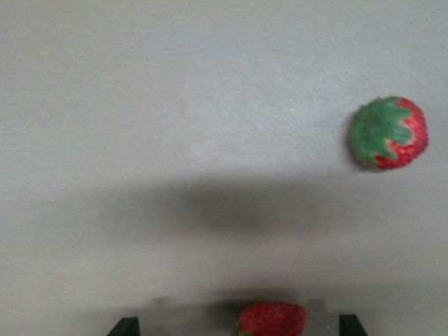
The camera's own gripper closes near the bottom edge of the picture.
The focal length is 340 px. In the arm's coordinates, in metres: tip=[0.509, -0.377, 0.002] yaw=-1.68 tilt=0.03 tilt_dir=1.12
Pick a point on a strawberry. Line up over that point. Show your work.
Strawberry: pixel (269, 333)
Spot straight below the gripper: (240, 324)
Error right in the image ≈ 0.014 m
Error up in the image ≈ 0.001 m
Image right, in the arm's axes = (cos(yaw), sin(yaw)) = (cos(-1.68), sin(-1.68)) = (-0.109, -0.994)
Image up, in the arm's axes = (-sin(yaw), cos(yaw)) = (0.994, -0.109)
Move = error right × image right + error up × image up = 0.014 × (-0.109, -0.994) + 0.001 × (0.994, -0.109) = (-0.001, -0.014) m
Target = tip + move = (0.509, -0.377) + (-0.001, -0.014) = (0.508, -0.391) m
Distance to move = √((-0.001)² + (-0.014)²) = 0.014 m
Lined up before moving (within 0.02 m)? 0.014 < 0.02, so yes
